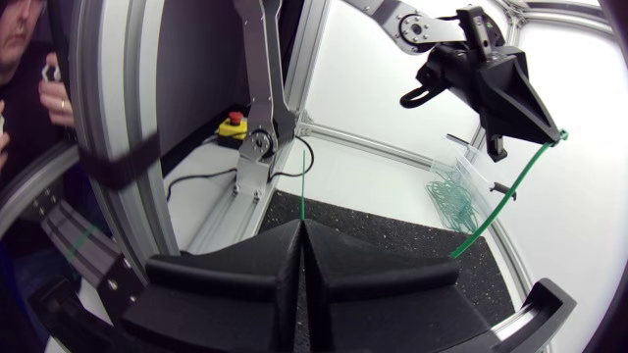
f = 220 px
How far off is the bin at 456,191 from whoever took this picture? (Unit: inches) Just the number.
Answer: 18.3
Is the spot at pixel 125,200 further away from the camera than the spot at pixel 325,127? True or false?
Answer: False.
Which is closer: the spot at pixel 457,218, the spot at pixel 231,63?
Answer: spot at pixel 457,218
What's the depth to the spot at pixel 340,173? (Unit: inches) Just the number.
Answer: 23.4
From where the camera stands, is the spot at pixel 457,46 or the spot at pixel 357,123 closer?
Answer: spot at pixel 457,46
